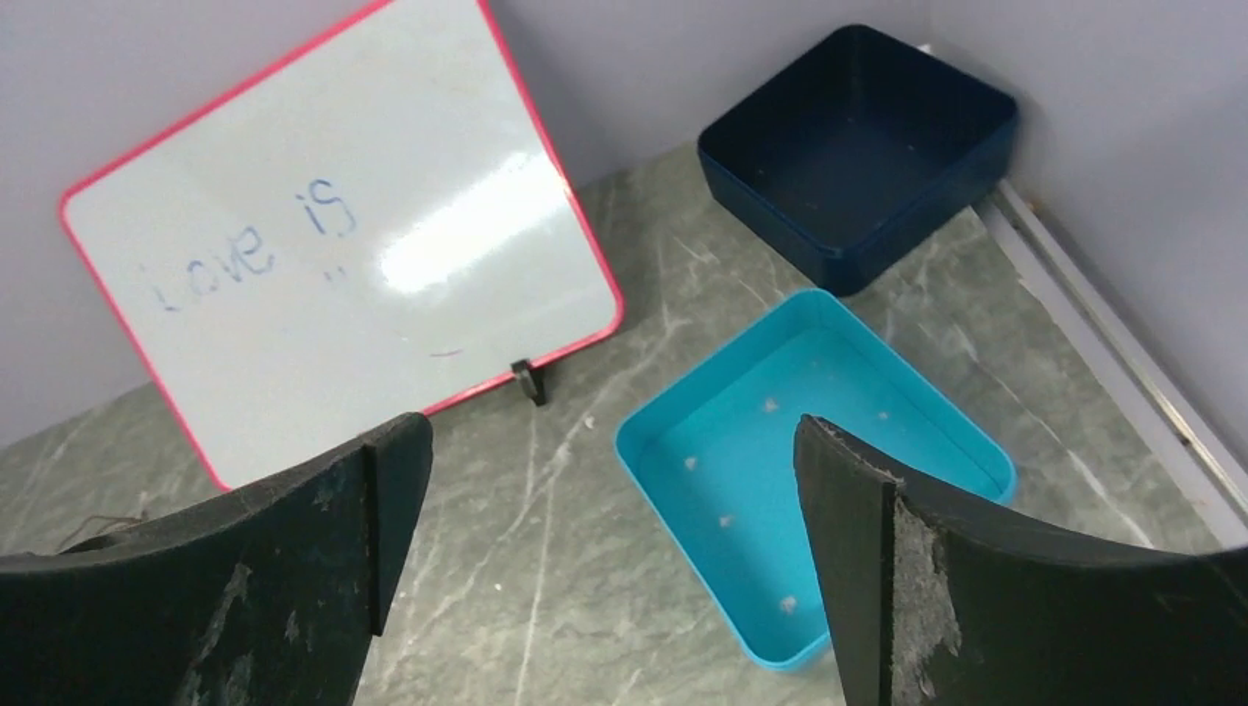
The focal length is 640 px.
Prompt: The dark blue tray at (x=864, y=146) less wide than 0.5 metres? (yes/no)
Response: Yes

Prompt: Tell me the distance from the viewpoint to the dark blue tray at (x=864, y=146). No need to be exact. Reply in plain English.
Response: Somewhere near 0.56 metres.

